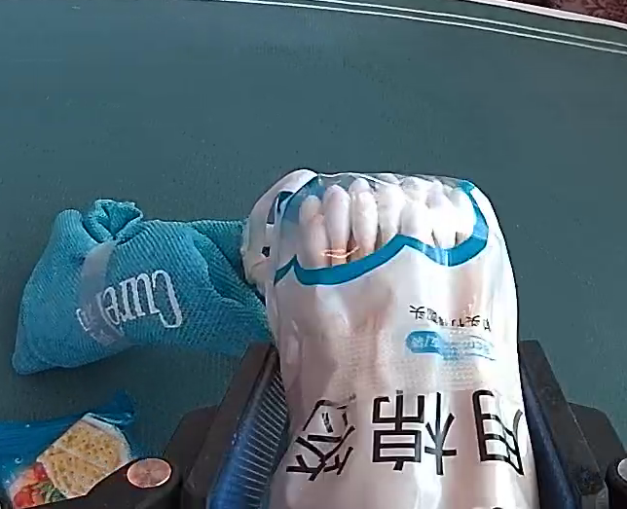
### What's the distance to the spot at [305, 360] from the camera position in inches?
4.0in.

### Between the spot at [179, 132] and the spot at [336, 4], how far is it in inches?
6.7in.

### Does the spot at [320, 475] or the spot at [179, 132] sit farther from the camera?
The spot at [179, 132].

### Measure how far the spot at [320, 475] and the spot at [544, 253] are from each other. Report lengths in inches.
8.3in.

### Looking at this photo, what's the depth of the spot at [544, 253] in inches?
10.5in.

### quick check: the spot at [336, 4] or the spot at [463, 190] closer to cam?
The spot at [463, 190].

### How far is the spot at [208, 309] from where the picture was taken in inches?
6.1in.

